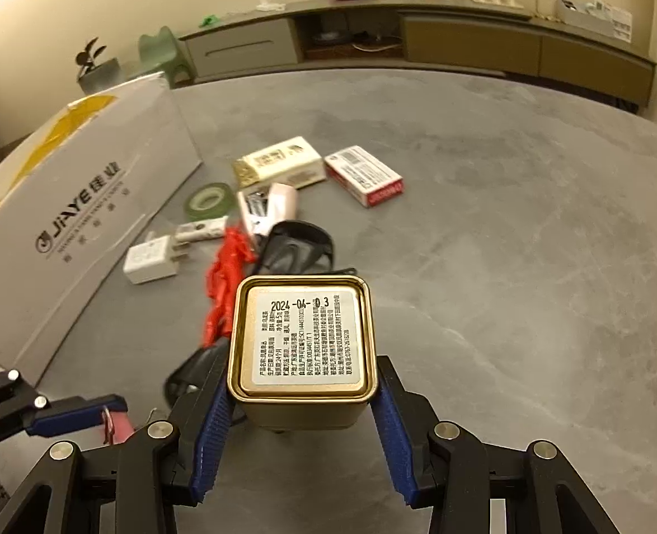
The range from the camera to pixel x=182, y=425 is 3.0 inches.
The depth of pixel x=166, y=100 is 11.5 inches.
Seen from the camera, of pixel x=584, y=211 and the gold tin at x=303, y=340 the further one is pixel x=584, y=211.
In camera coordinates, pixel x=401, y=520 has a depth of 5.3 inches.
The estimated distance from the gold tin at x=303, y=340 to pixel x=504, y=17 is 59.1 inches.
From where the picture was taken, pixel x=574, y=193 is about 10.0 inches away.
